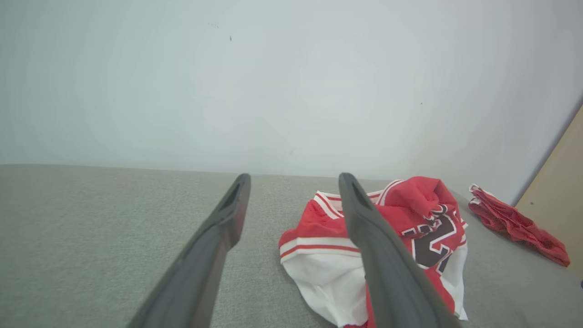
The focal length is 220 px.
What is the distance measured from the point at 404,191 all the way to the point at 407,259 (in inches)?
7.71

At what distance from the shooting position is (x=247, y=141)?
57.3cm

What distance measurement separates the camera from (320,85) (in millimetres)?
560

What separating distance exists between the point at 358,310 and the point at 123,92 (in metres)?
0.568

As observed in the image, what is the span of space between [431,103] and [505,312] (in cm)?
59.6

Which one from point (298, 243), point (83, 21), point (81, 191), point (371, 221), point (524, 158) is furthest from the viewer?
point (524, 158)

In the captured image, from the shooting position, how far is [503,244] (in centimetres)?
39.9

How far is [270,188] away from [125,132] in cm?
36.7

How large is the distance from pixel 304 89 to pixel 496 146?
0.848 metres

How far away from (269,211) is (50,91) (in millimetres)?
509

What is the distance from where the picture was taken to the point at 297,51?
508mm

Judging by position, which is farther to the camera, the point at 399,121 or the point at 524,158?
the point at 524,158

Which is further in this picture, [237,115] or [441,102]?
[441,102]

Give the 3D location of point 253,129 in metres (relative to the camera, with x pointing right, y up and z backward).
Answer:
(-0.098, 0.116, -0.563)

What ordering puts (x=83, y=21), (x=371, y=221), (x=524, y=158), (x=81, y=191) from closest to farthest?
(x=371, y=221)
(x=81, y=191)
(x=83, y=21)
(x=524, y=158)

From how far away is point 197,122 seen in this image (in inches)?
20.36

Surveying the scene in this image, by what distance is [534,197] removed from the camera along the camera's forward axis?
1.002 m

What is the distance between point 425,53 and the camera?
1.961 feet

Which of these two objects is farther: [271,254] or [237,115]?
[237,115]

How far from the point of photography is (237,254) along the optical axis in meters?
0.248

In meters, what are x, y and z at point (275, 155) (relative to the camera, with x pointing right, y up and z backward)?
(-0.046, 0.054, -0.613)

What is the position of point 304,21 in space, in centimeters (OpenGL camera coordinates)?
(2.6, 34.3, -48.5)

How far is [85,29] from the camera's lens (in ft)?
1.269
